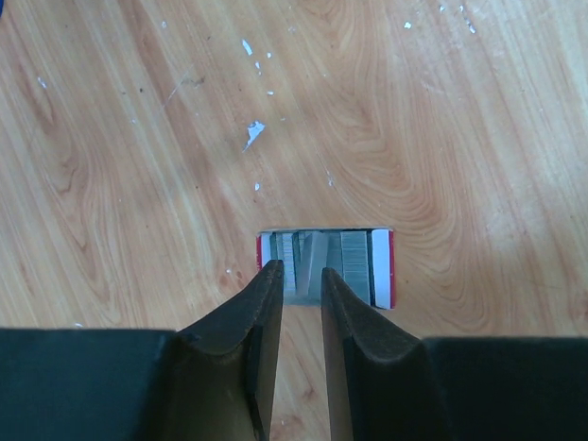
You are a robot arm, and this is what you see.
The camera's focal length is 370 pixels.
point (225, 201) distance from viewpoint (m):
0.204
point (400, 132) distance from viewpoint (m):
0.165
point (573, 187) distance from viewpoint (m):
0.143
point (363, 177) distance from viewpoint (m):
0.174
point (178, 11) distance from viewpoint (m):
0.200
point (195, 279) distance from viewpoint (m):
0.219
